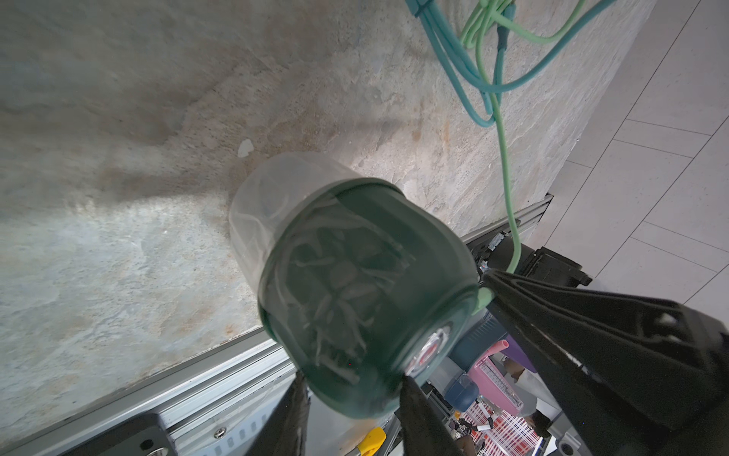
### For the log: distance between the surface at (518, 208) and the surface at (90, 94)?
59.8 centimeters

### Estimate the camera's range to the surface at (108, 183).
9.8 centimeters

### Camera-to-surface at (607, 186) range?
56.0 centimeters

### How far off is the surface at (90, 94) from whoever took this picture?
8.5 centimeters

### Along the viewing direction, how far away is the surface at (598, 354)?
10.4 centimeters

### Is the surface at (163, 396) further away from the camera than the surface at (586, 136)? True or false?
false

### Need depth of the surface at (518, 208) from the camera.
51.1 centimeters

